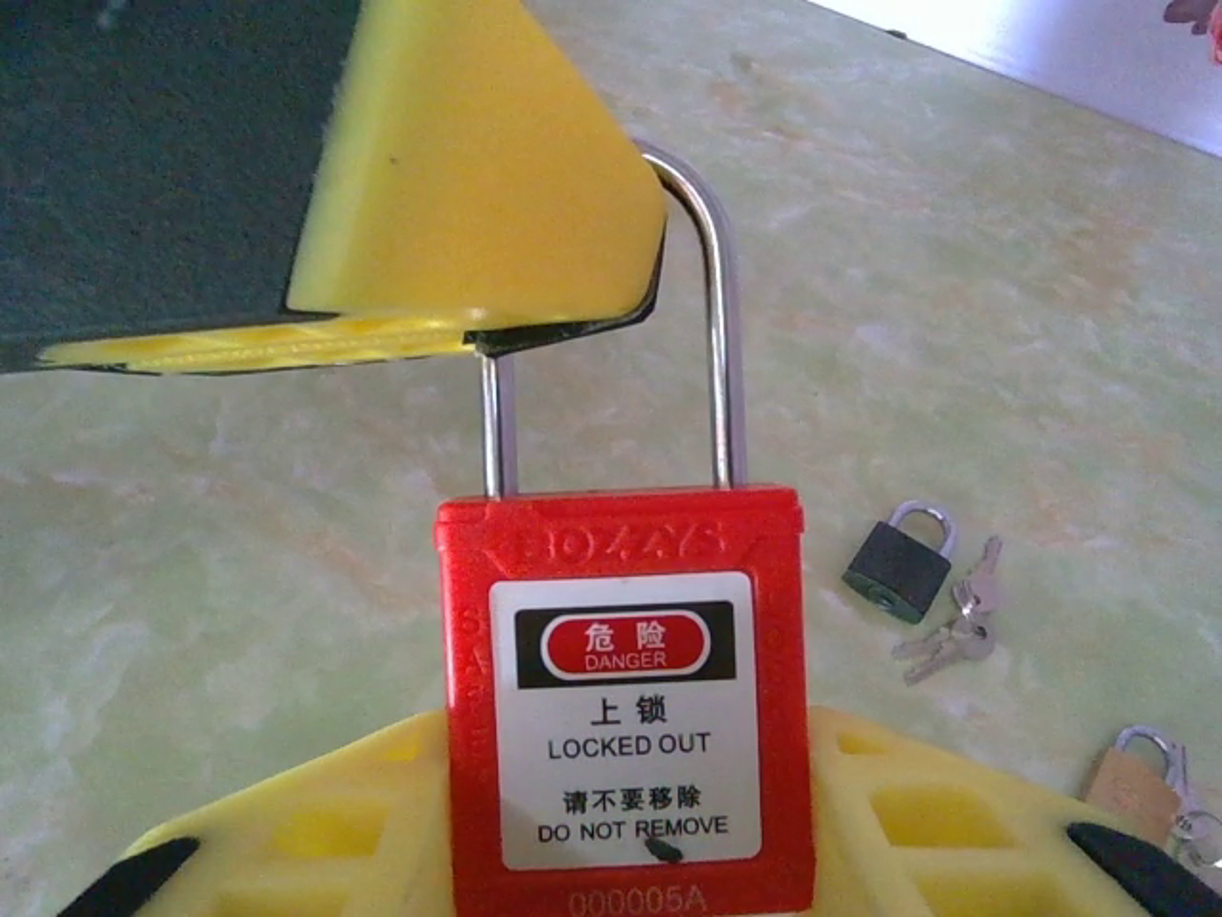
**versus the small dark padlock at (898, 572), is the silver shackle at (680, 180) farther or closer in camera depth?**
Closer.

**camera frame: the location of the boxy plastic red padlock at (625, 660) relative to the silver shackle at (680, 180), as left/right, up/down, forward/back distances?**
Left: 0.6 cm, down: 5.2 cm, back: 1.0 cm.

**Getting the silver shackle to the small dark padlock at (898, 572) means moving it which way on screen, right or left?**
Right.

**If you start at the small dark padlock at (898, 572) and move toward the silver shackle in the picture, do you go down or up?**
Up.

